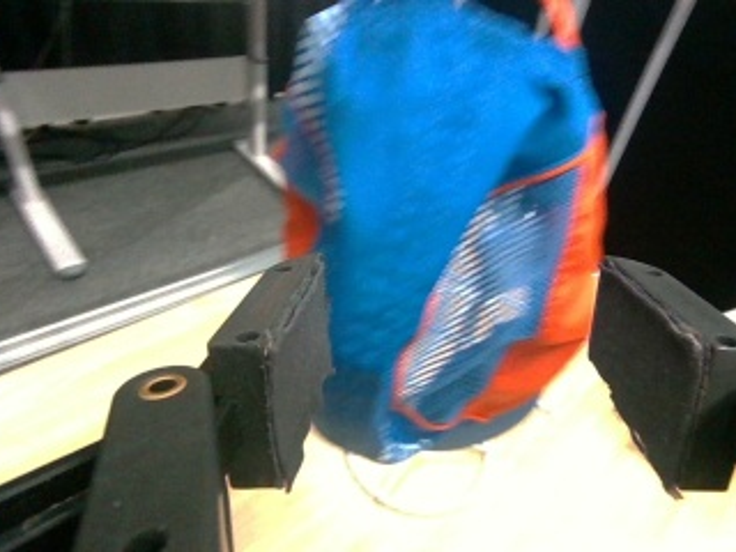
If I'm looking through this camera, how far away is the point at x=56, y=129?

I'd say 6.6 ft.

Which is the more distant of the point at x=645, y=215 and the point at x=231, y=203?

My answer is the point at x=231, y=203.

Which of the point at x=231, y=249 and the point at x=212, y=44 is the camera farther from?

That's the point at x=212, y=44.

